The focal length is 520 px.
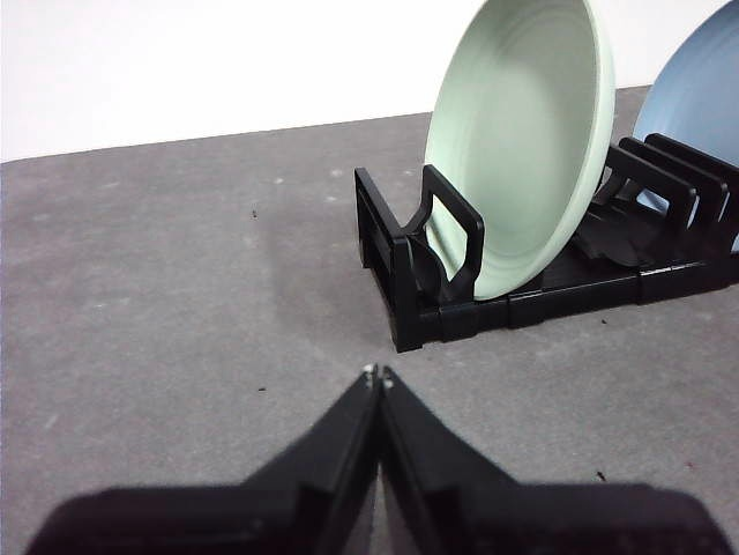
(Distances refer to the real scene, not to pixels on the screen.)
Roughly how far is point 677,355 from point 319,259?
0.26 m

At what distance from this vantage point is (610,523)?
5.2 cm

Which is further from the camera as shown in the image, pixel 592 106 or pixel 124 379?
pixel 124 379

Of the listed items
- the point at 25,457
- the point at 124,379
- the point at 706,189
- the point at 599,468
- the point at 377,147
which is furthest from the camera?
the point at 377,147

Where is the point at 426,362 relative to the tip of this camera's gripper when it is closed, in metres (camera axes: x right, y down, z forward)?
(0.029, 0.024, 0.183)

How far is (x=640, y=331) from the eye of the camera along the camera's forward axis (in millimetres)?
330

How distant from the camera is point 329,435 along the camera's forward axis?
3.69 inches

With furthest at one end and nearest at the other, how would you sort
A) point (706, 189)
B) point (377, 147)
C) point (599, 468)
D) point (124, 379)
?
point (377, 147)
point (706, 189)
point (124, 379)
point (599, 468)

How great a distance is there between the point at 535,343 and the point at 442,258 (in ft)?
0.32

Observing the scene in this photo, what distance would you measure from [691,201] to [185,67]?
0.61 m

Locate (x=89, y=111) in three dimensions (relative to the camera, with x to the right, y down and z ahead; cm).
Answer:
(-37.2, -21.5, 67.9)

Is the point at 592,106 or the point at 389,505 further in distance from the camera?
the point at 592,106

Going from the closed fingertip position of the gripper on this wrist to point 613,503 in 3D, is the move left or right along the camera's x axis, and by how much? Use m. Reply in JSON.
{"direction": "right", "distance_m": 0.024}

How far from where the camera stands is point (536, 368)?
30.6 centimetres

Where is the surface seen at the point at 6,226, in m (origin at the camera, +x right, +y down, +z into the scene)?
(-0.358, -0.050, 0.506)

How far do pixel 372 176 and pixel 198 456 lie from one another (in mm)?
384

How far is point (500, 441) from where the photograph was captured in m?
0.26

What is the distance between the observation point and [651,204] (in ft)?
1.40

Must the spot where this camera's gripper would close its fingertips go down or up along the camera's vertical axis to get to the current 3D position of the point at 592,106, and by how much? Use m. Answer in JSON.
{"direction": "up", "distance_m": 0.111}

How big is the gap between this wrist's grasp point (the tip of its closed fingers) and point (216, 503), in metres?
0.08

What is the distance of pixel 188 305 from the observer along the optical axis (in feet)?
1.24

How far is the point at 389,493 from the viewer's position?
4.16 inches

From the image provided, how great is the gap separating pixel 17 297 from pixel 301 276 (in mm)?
212

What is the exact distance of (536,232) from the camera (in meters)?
0.31

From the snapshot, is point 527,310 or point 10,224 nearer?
point 527,310

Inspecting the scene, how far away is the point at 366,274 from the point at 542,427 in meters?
0.18

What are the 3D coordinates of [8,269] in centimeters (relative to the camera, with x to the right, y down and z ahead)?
(-30.5, -0.7, 43.3)
